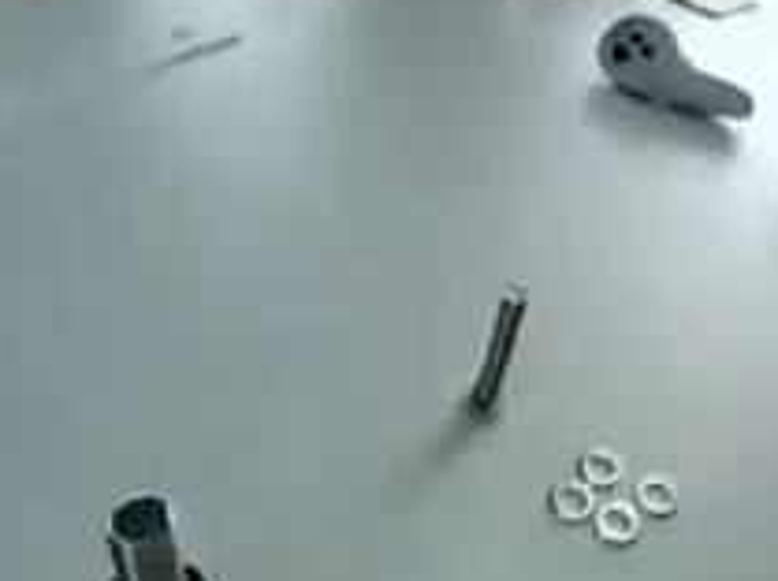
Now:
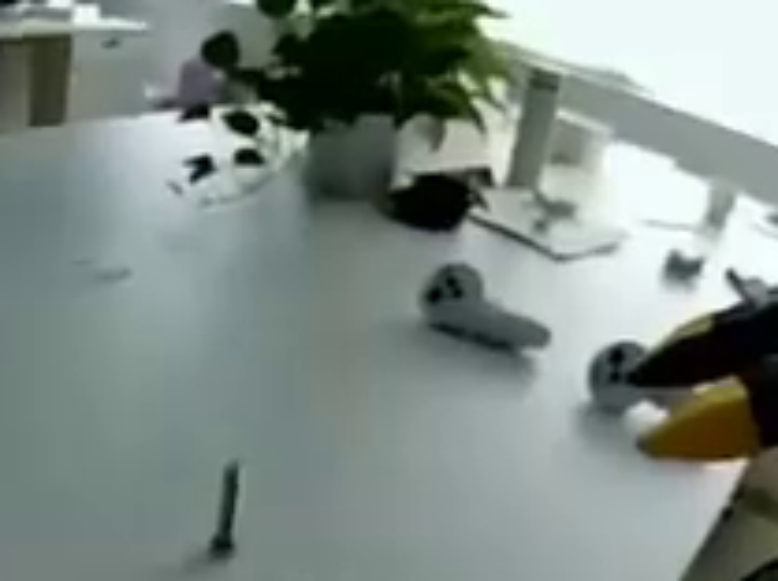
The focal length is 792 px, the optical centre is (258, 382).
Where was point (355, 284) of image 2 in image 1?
[510, 43]
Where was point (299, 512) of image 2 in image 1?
[561, 344]
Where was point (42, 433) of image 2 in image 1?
[194, 260]
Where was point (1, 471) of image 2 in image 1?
[151, 323]
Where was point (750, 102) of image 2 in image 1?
out of view
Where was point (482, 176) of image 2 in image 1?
out of view
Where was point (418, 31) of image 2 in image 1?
out of view
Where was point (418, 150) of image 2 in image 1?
out of view
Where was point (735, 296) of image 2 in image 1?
out of view
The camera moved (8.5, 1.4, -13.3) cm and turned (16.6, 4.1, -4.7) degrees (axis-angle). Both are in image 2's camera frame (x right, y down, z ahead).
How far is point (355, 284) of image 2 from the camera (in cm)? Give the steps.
In image 1: (510, 43)
Lens distortion: too large to triangulate
Depth by eye ≈ 80.1 cm
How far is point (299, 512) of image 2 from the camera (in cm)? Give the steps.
In image 1: (561, 344)
Lens distortion: too large to triangulate
Depth by eye ≈ 47.1 cm
